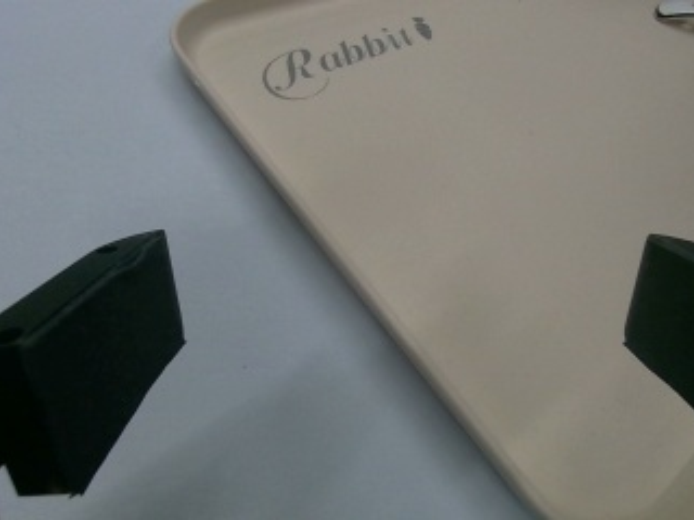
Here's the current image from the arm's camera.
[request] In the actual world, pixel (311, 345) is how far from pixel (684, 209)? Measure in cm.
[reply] 17.0 cm.
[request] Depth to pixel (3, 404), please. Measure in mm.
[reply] 61 mm.
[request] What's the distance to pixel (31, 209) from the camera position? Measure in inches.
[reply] 6.4 in.
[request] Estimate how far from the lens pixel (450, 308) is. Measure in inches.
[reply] 6.2 in.
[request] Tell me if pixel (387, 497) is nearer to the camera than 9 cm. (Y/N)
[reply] N.
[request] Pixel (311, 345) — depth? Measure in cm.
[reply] 14.7 cm.
